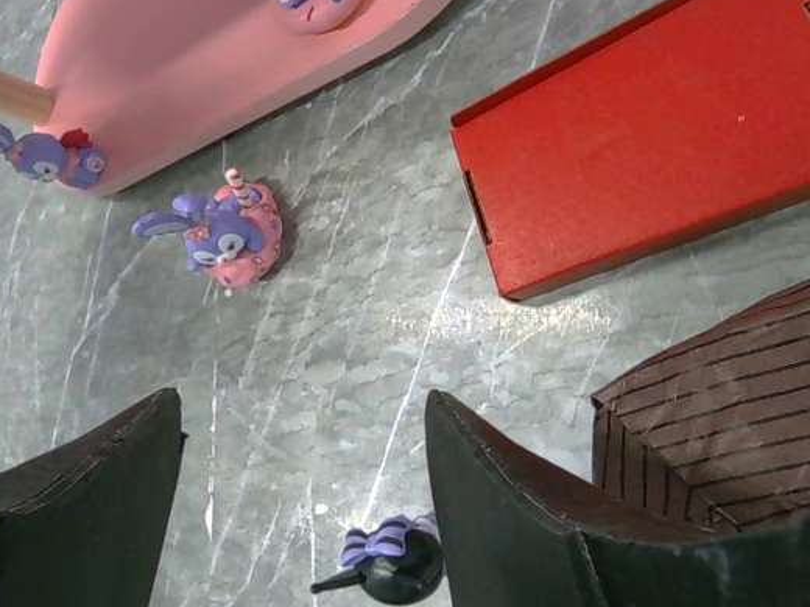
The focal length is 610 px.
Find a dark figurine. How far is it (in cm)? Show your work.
Pixel: (396, 559)
Edge pixels: (375, 529), (378, 599)
Apparent size = sqrt((378 - 375)**2 + (599 - 529)**2) = 70 px
Physical size ~ 2.9 cm
Depth = focal length * physical size / apparent size = 610 * 2.9 / 70 = 25.3 cm
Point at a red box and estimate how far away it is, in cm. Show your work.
Pixel: (659, 137)
Edge pixels: (616, 29), (691, 238)
Apparent size = sqrt((691 - 616)**2 + (238 - 29)**2) = 222 px
Physical size ~ 8.6 cm
Depth = focal length * physical size / apparent size = 610 * 8.6 / 222 = 23.6 cm
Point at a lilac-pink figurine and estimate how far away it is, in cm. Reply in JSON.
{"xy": [234, 231], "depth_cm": 32.4}
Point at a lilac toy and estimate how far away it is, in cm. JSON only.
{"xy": [42, 157], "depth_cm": 38.9}
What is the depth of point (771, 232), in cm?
21.8
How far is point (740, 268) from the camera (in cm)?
22.3
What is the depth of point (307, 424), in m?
0.337
